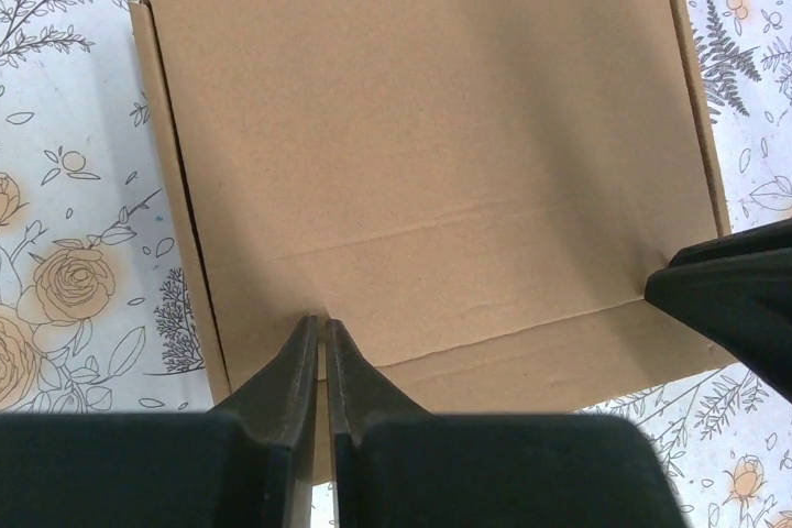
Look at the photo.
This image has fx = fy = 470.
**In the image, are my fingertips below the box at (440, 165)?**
yes

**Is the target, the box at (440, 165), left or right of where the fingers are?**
right

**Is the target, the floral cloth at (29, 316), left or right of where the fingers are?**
left

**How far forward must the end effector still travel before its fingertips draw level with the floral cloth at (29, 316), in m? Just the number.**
0.012

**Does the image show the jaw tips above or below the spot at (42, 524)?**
above

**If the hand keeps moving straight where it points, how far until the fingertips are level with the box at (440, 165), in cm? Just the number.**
4.9

